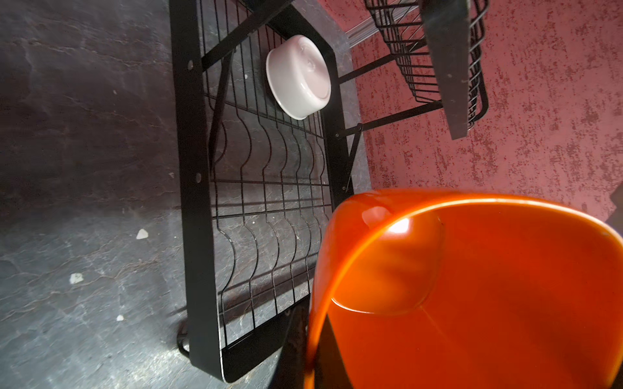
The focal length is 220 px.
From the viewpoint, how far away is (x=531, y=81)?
1.678ft

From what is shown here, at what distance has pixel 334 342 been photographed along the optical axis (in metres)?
0.073

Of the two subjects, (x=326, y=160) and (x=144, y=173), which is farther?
(x=326, y=160)

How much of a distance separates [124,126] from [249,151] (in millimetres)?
139

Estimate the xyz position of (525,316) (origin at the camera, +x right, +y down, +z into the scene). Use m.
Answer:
(0.103, 0.054, 0.103)

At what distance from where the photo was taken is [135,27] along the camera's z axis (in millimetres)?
217

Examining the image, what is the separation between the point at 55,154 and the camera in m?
0.162

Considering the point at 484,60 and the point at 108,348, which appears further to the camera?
the point at 484,60

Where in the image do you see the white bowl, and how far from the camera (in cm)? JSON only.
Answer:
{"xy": [299, 77], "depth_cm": 30.2}

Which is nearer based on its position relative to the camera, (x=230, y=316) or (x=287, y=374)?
(x=287, y=374)

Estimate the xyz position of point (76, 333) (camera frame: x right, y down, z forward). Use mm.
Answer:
(-168, 95, 158)

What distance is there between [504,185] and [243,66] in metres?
0.648

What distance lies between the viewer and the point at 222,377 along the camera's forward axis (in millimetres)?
168

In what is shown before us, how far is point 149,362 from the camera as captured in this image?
0.189 meters

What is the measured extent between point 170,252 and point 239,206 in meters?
0.092

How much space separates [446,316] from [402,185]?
60.5 cm

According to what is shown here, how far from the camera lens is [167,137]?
0.226 metres

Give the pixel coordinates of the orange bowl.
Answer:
[472,286]

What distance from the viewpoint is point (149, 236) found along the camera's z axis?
20.2 cm
